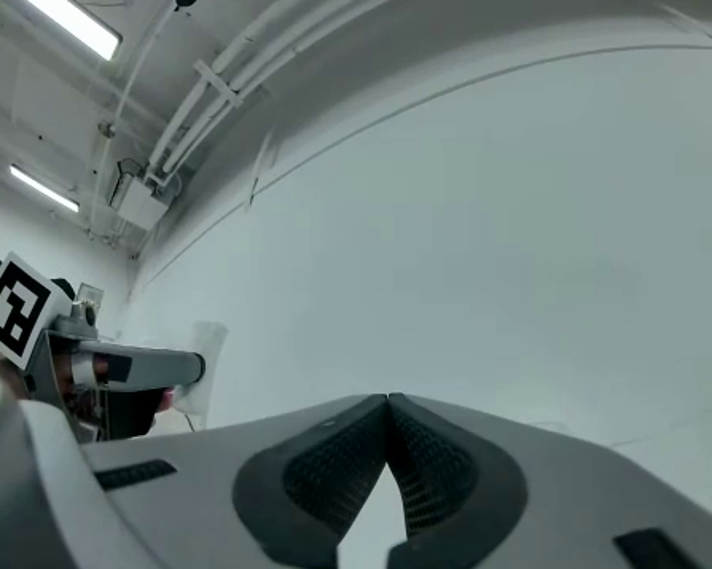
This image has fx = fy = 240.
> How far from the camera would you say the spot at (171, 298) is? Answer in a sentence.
The z-distance from the camera to the spot at (171, 298) is 176.5cm.
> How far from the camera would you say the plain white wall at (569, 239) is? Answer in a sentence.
The z-distance from the camera to the plain white wall at (569, 239) is 36.7cm.
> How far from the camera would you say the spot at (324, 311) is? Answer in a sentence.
The z-distance from the camera to the spot at (324, 311) is 69.3cm.
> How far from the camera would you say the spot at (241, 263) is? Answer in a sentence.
The z-distance from the camera to the spot at (241, 263) is 111.7cm.
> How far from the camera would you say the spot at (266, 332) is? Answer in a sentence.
The z-distance from the camera to the spot at (266, 332) is 82.2cm.
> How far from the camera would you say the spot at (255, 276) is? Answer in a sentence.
The z-distance from the camera to the spot at (255, 276) is 99.4cm.
